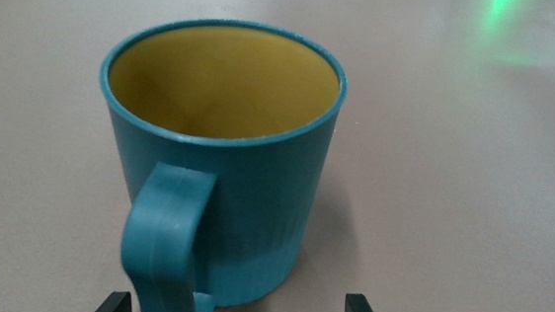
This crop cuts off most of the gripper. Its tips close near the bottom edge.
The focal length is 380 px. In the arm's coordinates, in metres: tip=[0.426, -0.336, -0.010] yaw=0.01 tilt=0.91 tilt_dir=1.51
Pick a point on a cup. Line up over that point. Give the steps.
Cup: at (224, 106)
Where the gripper would land: (239, 302)
Offset right in the picture: about -0.010 m
Offset up in the picture: about 0.064 m
Picture right, in the arm's axes = (cos(yaw), sin(yaw)) = (cos(0.01), sin(0.01)) = (1.000, 0.010)
Picture up, in the arm's axes = (-sin(yaw), cos(yaw)) = (-0.010, 1.000)
Move = offset right * picture right + offset up * picture up = -0.010 * (1.000, 0.010) + 0.064 * (-0.010, 1.000) = (-0.011, 0.064) m
Target = tip + move = (0.426, -0.336) + (-0.011, 0.064) = (0.415, -0.272) m
Distance to move = sqrt((-0.011)^2 + 0.064^2) = 0.065 m
Lined up already (within 0.02 m)? 0.065 >= 0.02, so no
